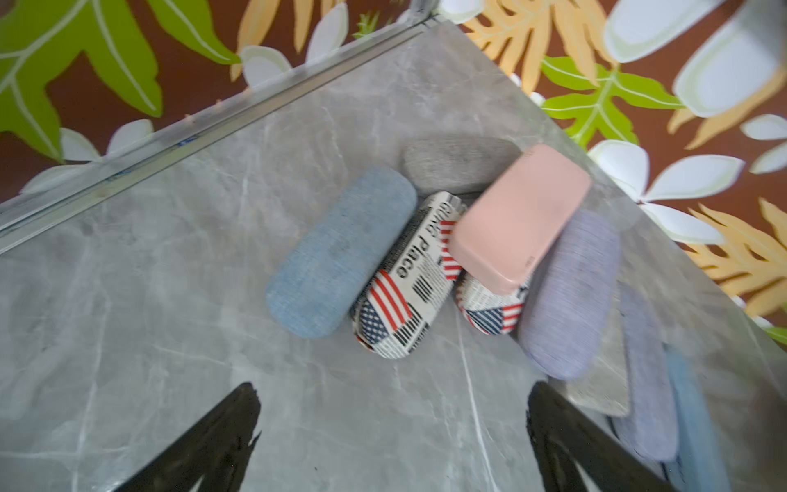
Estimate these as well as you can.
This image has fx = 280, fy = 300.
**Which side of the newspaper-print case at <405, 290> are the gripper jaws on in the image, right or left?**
left

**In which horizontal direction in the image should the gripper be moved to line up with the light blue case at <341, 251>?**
left

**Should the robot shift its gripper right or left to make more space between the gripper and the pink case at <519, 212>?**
left

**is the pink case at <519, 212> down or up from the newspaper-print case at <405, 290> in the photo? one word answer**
up

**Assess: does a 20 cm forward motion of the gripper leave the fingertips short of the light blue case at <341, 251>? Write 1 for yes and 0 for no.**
0

